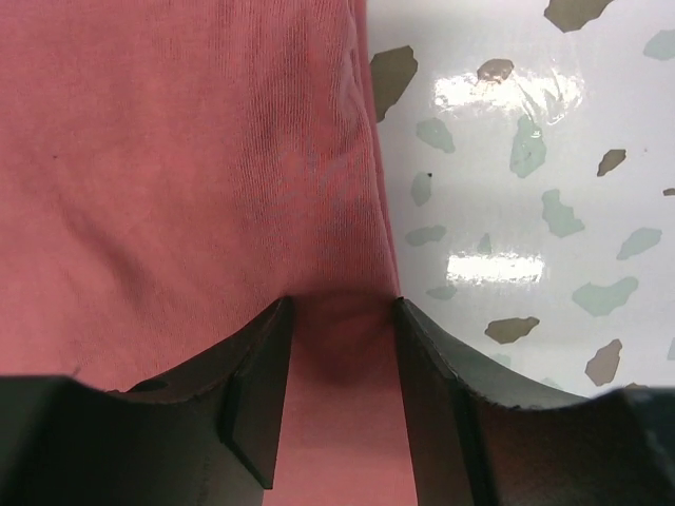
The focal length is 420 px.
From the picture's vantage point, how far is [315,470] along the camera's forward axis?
0.166 m

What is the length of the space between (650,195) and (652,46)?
0.046 meters

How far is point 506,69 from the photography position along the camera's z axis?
12.7cm

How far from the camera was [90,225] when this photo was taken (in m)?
0.142

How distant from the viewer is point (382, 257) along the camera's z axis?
0.450ft

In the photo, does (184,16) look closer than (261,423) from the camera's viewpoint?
No

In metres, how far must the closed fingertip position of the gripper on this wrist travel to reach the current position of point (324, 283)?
0.015

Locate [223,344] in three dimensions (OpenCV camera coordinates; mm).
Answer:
(-30, 21, 102)

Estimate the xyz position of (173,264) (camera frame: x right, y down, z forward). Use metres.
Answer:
(-0.060, 0.002, 0.144)

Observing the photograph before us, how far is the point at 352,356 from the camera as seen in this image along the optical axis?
149 millimetres

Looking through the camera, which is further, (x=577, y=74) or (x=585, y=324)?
(x=585, y=324)

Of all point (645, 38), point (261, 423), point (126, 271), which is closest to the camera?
point (261, 423)

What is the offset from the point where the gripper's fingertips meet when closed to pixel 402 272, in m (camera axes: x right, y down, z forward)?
(0.022, -0.013, 0.004)

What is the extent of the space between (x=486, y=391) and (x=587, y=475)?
0.105ft

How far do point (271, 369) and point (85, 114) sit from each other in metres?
0.102

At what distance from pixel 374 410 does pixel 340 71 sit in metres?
0.117

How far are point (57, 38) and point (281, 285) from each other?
0.104 metres

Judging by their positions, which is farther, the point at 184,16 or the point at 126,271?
the point at 126,271

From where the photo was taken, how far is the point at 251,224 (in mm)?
137

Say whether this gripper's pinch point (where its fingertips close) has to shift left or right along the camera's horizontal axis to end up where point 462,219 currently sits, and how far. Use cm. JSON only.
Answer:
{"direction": "right", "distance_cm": 4.2}

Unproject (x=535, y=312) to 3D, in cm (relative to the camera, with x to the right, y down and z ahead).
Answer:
(7.1, 2.0, 15.4)

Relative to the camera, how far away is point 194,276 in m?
0.145

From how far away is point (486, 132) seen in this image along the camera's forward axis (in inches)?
5.27

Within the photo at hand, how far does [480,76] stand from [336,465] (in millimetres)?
151

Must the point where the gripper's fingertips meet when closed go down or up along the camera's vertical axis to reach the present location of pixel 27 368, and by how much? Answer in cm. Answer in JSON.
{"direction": "down", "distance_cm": 2.5}

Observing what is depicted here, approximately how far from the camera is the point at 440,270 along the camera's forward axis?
15.2 centimetres

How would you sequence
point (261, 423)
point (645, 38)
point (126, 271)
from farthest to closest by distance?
point (126, 271)
point (645, 38)
point (261, 423)
